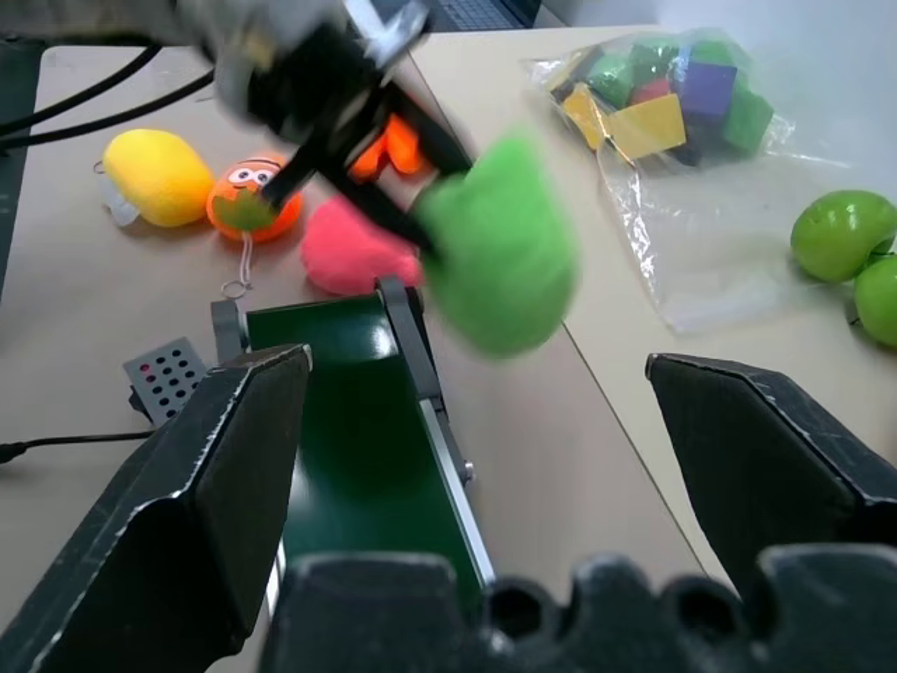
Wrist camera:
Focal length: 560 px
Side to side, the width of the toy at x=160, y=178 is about 7.9cm.
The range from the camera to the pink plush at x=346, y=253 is 39.4cm.
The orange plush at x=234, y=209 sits 40.7cm from the camera.
